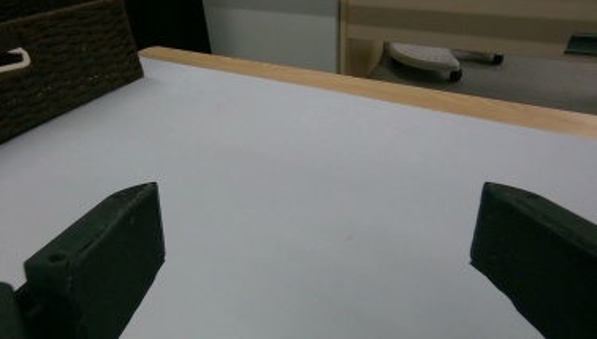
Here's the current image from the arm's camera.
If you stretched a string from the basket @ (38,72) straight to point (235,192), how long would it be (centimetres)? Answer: 31.4
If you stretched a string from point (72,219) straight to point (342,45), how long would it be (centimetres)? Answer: 140.8
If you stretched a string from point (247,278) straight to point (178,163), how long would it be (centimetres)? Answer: 16.4
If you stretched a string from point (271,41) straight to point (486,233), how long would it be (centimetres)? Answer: 170.1
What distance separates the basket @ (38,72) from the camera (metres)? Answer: 0.411
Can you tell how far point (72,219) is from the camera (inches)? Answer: 11.5
